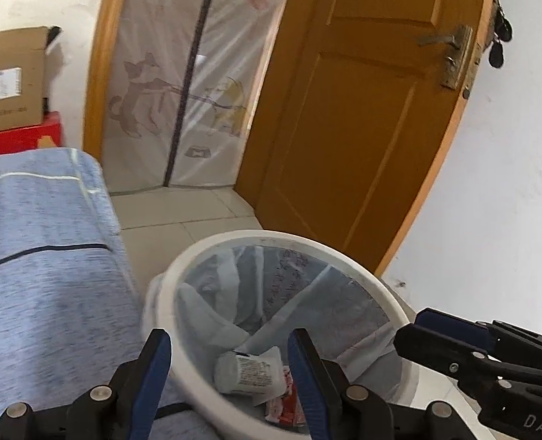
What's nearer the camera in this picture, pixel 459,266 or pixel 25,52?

Pixel 25,52.

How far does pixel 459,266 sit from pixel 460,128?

19.3 inches.

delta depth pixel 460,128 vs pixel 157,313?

26.8 inches.

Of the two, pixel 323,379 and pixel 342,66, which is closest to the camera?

Pixel 323,379.

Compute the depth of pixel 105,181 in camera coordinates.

47.6 inches.

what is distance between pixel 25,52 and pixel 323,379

32.7 inches.

